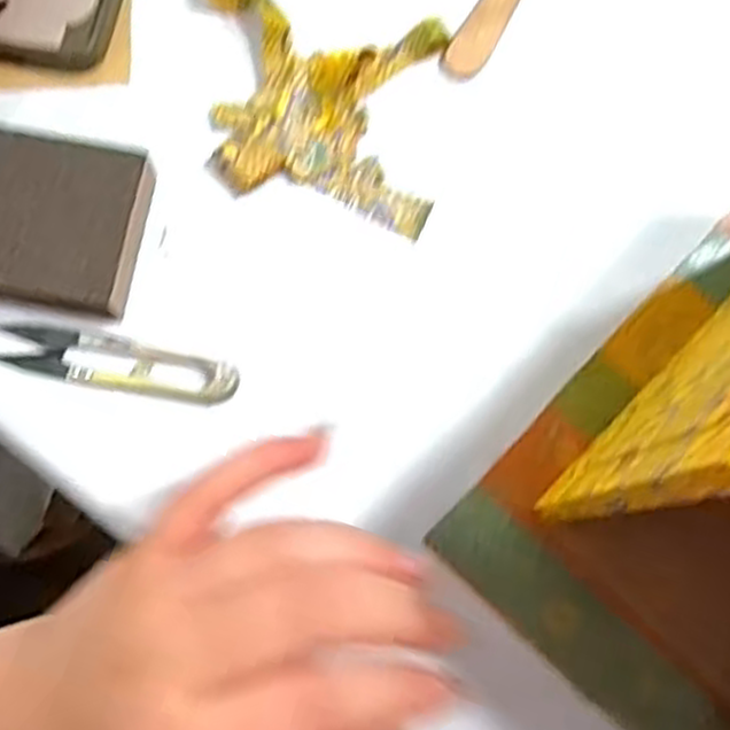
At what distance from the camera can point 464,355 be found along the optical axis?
0.375 metres

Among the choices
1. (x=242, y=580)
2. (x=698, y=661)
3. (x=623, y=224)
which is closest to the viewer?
(x=242, y=580)

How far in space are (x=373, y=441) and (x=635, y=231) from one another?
0.486ft

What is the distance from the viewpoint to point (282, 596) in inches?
9.67

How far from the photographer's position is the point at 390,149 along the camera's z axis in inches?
15.27

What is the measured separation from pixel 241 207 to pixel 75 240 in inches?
2.88

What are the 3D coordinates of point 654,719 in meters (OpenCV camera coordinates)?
(0.106, 0.129, 0.340)

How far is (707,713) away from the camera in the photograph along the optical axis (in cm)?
34.2

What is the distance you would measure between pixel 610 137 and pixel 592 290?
78 millimetres

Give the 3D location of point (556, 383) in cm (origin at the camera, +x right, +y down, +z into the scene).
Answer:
(7.9, 0.7, 37.0)

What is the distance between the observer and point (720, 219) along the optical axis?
388 millimetres

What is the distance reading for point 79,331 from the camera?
365 mm

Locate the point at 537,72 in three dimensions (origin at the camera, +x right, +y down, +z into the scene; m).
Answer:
(0.082, -0.138, 0.407)

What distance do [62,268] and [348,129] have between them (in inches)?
5.42

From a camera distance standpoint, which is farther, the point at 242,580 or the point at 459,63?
the point at 459,63

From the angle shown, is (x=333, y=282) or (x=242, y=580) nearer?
(x=242, y=580)

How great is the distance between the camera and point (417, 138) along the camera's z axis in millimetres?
391

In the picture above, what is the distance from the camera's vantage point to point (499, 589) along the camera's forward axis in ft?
1.153

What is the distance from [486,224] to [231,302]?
0.117 metres

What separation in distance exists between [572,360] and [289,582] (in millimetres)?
176

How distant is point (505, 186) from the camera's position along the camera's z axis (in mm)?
392

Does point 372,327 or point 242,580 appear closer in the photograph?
point 242,580

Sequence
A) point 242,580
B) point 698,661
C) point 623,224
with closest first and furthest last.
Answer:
1. point 242,580
2. point 698,661
3. point 623,224
